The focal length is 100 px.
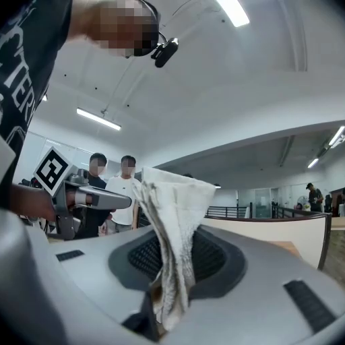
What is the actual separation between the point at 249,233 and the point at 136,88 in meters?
3.736

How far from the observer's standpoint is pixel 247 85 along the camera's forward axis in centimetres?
135.8

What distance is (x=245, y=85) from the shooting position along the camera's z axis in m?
1.390

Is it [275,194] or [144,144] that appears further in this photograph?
[275,194]

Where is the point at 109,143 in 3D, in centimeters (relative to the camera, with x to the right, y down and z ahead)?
(-263.6, -117.8, 384.4)

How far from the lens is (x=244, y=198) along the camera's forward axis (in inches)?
239.97

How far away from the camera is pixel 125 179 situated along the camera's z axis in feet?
4.304

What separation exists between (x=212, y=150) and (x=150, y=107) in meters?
2.316

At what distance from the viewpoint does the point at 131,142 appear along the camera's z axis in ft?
13.280

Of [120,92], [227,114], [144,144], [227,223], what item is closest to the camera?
[227,223]

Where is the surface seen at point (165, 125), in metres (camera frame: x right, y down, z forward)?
(-0.219, -1.491, 3.074)

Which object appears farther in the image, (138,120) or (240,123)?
(138,120)

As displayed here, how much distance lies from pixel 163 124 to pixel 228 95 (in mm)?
2162

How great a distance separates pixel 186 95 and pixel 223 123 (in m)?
1.414

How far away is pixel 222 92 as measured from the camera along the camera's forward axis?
5.830 feet

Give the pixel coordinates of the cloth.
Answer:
(176, 221)

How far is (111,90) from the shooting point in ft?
6.944

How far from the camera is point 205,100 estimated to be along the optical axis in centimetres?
209.7
